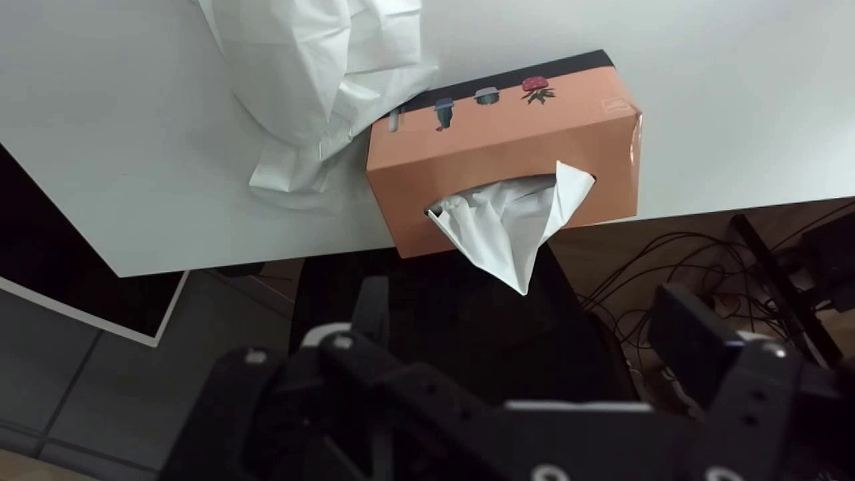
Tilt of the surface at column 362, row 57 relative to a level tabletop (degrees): 14 degrees
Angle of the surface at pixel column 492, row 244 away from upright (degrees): 6 degrees
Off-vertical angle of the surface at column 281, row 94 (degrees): 60 degrees
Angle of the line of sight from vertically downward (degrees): 44 degrees
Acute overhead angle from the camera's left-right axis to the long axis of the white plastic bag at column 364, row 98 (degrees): 38 degrees
